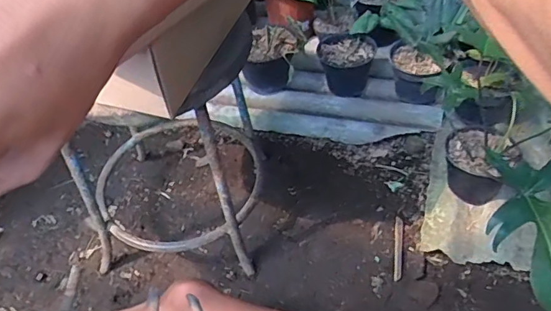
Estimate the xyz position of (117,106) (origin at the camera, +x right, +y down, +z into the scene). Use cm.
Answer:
(-17.8, -5.5, 54.9)

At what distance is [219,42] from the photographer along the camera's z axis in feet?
1.875

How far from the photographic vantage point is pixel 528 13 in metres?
0.258

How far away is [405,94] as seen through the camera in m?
1.078

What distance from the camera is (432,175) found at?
37.48 inches

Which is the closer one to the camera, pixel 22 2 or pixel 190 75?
pixel 22 2

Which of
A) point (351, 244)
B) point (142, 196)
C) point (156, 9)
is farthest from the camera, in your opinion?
point (142, 196)

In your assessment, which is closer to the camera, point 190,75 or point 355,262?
point 190,75

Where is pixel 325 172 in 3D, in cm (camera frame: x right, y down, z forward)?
(10.0, 3.4, 99.4)

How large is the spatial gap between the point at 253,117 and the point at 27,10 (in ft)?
3.050

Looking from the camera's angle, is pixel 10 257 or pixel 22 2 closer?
pixel 22 2

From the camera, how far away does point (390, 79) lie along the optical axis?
1132 millimetres

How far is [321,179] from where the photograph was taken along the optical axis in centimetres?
98.2

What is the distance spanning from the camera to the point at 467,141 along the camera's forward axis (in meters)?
0.863

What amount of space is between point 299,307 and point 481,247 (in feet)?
1.023

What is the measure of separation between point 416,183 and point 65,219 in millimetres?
686

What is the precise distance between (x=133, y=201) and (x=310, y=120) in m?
0.404

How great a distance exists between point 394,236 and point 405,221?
1.46 inches

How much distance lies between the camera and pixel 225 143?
41.73 inches

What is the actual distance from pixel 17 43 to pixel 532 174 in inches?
26.81

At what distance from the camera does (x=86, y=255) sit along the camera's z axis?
0.901 meters

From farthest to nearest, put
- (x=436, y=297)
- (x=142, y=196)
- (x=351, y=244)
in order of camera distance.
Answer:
(x=142, y=196) → (x=351, y=244) → (x=436, y=297)

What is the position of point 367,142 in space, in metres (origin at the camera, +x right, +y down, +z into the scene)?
(0.190, -0.028, 1.025)
